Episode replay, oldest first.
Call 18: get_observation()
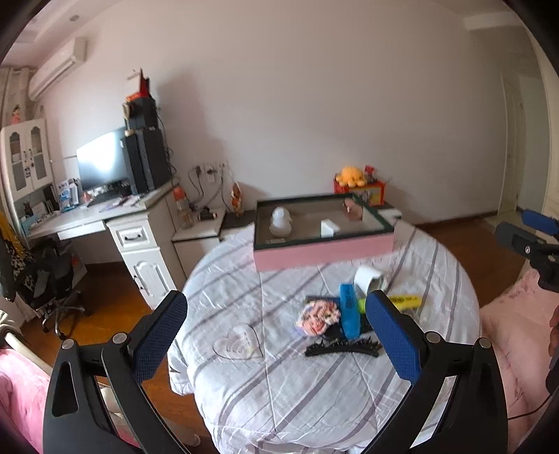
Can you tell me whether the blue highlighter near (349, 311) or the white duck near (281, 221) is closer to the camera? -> The blue highlighter.
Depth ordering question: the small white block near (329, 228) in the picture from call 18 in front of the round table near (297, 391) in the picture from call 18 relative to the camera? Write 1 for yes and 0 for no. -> 0
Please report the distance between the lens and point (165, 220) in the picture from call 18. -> Around 1.115 meters.
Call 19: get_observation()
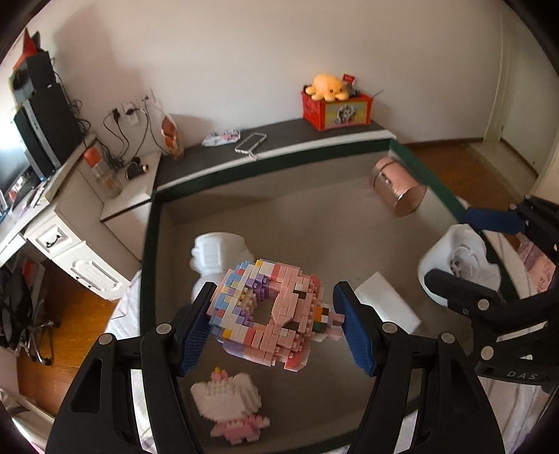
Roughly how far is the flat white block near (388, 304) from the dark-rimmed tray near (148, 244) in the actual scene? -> Around 0.184 meters.
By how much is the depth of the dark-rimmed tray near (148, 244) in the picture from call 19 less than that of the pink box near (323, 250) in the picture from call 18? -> 0.228 meters.
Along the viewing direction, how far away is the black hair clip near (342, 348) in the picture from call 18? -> Around 0.224 meters.
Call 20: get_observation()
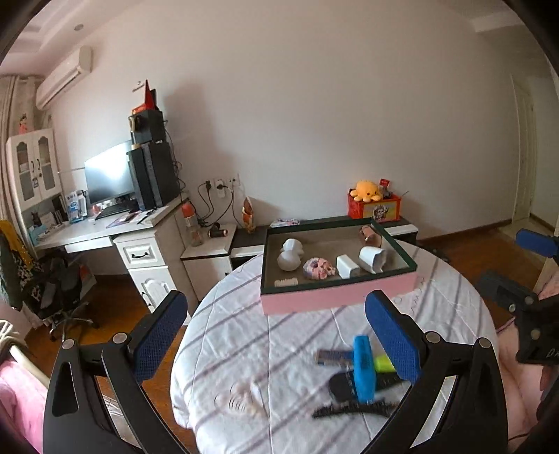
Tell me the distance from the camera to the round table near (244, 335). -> Around 0.306 meters.
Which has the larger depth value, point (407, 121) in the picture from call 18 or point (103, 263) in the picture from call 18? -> Point (103, 263) in the picture from call 18.
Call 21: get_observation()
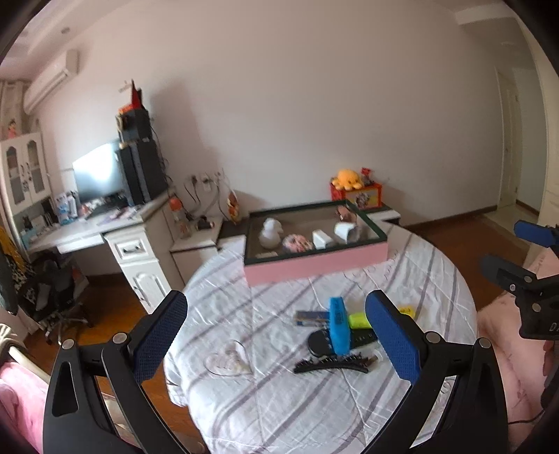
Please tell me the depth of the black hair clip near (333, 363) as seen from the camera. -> Around 0.216 meters.
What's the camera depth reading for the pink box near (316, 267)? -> Around 0.382 meters.
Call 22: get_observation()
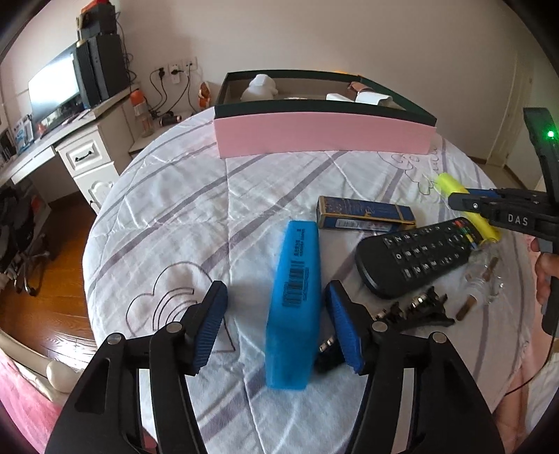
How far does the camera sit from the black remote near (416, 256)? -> Around 0.117 meters.
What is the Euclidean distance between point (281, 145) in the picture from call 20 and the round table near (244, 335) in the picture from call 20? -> Around 1.213 meters.
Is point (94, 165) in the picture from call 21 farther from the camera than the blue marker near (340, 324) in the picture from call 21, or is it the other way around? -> Point (94, 165) in the picture from call 21.
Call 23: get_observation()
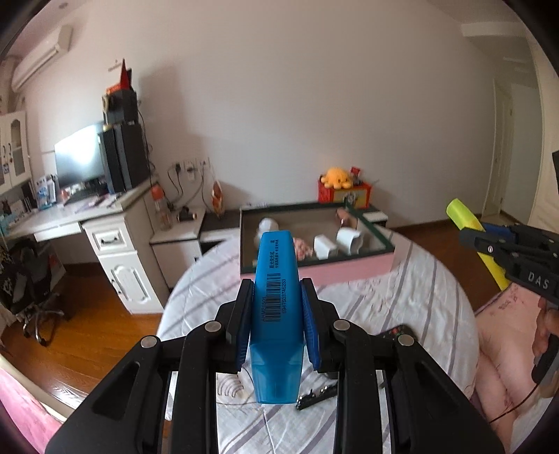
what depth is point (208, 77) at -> Around 1.038 meters.
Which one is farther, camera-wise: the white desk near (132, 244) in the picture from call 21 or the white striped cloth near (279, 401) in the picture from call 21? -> The white desk.
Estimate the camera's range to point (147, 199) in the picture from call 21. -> Around 1.077 meters.
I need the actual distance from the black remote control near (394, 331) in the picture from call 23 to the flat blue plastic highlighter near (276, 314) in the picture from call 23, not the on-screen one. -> Around 0.249 meters.
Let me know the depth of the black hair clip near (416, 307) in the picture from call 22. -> Around 0.098 meters.
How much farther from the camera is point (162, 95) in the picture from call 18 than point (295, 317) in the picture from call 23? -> 1.029 meters.
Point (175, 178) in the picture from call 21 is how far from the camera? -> Around 1.362 meters.
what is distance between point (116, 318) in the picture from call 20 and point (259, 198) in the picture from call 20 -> Around 1.441 meters.
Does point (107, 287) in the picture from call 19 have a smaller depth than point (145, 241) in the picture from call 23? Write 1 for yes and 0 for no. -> 1
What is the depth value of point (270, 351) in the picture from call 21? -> Around 0.257 meters.
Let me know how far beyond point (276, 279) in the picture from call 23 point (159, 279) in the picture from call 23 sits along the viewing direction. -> Around 1.026 meters.
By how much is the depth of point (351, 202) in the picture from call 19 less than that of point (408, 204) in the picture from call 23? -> 1.476 meters.
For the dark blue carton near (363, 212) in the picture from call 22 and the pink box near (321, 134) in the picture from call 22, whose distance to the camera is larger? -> The pink box.
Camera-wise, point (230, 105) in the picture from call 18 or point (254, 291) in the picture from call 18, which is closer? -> Point (254, 291) in the picture from call 18.
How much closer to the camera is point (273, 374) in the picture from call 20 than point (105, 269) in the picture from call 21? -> 1.382 meters.
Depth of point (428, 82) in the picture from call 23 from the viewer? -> Around 1.197 meters.
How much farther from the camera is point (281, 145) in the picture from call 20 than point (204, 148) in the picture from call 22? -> 1.070 meters.
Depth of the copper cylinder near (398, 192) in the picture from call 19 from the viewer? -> Around 0.185 meters.
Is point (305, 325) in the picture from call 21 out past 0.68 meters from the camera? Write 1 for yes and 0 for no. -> 0
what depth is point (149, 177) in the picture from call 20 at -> Around 1.015 meters.
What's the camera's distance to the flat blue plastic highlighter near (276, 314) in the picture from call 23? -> Around 0.093 meters.
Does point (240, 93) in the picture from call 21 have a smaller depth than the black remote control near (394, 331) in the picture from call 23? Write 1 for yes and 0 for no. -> 0
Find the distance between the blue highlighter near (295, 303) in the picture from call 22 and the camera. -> Around 0.095 meters.
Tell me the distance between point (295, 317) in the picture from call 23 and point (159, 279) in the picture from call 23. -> Around 1.277 meters.
